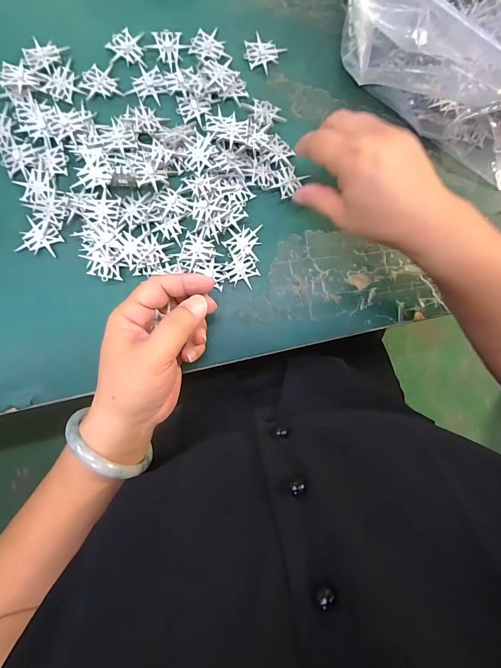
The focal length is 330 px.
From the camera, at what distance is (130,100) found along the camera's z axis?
0.302m

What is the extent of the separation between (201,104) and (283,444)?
0.305 meters

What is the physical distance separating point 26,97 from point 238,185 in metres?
0.199

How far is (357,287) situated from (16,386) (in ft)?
1.047

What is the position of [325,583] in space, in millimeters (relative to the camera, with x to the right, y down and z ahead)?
(35, 116, 154)

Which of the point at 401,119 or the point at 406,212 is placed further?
the point at 401,119

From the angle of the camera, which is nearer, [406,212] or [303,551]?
[303,551]

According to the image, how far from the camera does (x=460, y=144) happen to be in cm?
32.4

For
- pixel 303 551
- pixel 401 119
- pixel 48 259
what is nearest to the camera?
pixel 303 551

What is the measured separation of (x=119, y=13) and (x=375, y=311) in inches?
14.51

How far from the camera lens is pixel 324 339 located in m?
0.313

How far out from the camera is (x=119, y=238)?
0.283 meters

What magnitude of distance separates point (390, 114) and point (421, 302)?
7.34 inches

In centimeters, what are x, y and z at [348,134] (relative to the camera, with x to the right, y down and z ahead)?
(6.8, -13.8, 22.9)

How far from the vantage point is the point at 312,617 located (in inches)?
5.82

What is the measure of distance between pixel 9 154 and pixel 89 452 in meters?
0.263

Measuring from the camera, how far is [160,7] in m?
0.311

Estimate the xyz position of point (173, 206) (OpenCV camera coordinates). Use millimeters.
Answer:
(-69, -114, 296)

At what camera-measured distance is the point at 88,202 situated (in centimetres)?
28.7

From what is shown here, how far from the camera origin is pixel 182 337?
0.723 feet

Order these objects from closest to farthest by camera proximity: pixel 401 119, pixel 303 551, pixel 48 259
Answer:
pixel 303 551 → pixel 48 259 → pixel 401 119

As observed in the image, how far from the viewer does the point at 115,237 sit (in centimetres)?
28.3
